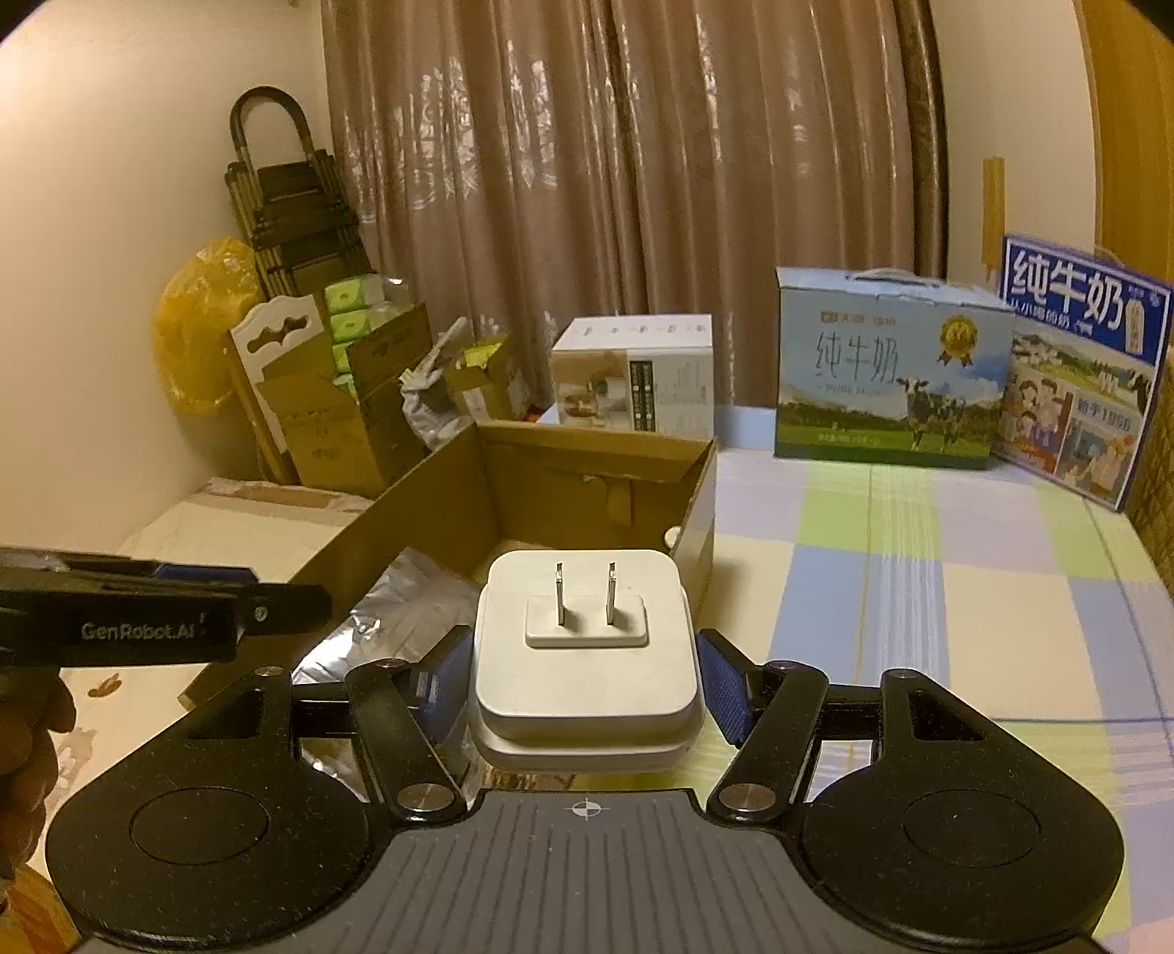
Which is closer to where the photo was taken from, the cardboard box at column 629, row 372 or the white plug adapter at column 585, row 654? That's the white plug adapter.
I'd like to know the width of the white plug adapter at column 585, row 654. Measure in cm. About 4.9 cm across.
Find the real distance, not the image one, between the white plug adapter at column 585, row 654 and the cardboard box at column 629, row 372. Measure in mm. roughly 512 mm
